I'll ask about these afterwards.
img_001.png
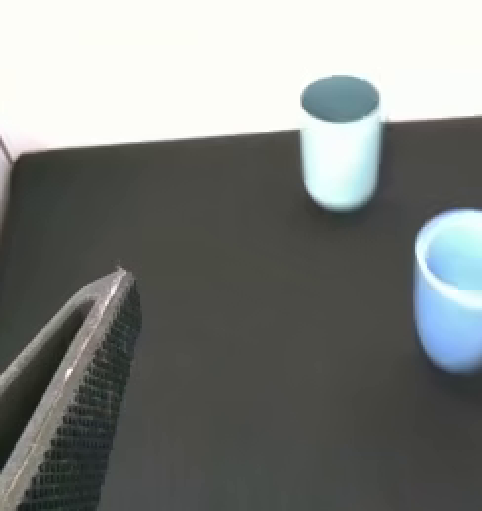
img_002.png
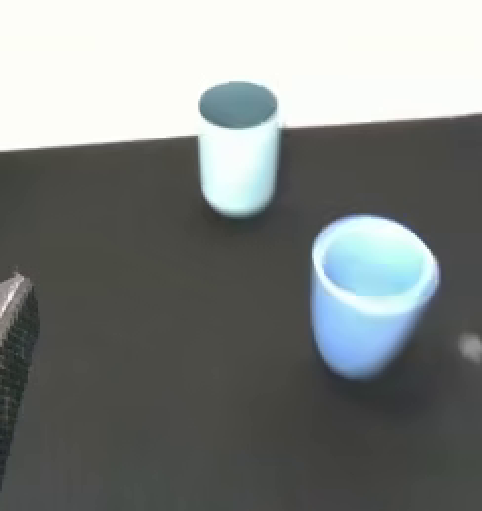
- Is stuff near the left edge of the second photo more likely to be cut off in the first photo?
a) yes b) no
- b
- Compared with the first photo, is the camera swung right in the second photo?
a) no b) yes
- b
